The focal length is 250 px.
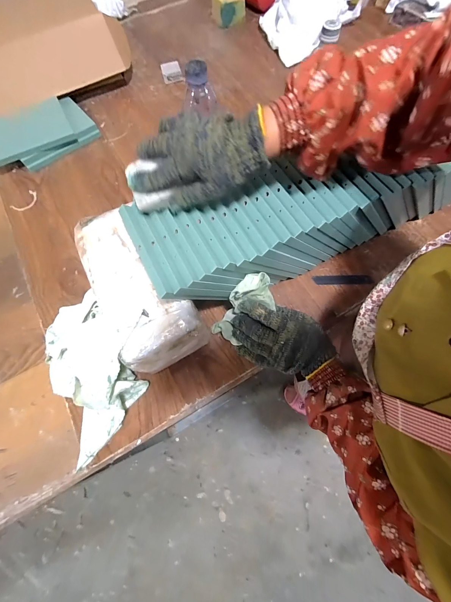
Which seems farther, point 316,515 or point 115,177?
point 316,515

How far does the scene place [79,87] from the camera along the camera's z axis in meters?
0.595

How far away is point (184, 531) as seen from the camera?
0.946 metres

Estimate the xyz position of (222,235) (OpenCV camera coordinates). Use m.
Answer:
(-0.004, -0.079, 0.309)

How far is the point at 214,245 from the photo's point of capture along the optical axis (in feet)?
1.001

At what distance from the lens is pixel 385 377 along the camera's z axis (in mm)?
238

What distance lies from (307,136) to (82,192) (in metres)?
0.453

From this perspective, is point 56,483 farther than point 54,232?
No

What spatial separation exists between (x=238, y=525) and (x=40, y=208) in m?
1.222

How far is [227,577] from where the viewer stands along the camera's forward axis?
0.905m

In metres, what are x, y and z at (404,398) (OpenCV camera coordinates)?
(0.154, 0.084, 0.214)

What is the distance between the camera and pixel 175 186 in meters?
0.300

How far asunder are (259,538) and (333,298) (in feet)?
3.518

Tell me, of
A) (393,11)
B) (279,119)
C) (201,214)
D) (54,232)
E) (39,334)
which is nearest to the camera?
(279,119)

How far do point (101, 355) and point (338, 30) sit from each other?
61.7cm

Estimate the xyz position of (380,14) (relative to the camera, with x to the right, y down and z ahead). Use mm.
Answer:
(436, -803, 717)

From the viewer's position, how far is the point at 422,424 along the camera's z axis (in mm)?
194

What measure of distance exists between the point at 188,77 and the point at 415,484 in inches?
20.20

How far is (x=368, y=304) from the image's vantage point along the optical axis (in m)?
0.282

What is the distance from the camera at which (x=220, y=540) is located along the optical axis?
0.942 m

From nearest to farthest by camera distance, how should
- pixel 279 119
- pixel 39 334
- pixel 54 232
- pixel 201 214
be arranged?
pixel 279 119, pixel 201 214, pixel 39 334, pixel 54 232

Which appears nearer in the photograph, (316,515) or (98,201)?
(98,201)

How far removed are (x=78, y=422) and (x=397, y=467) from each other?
0.384 m
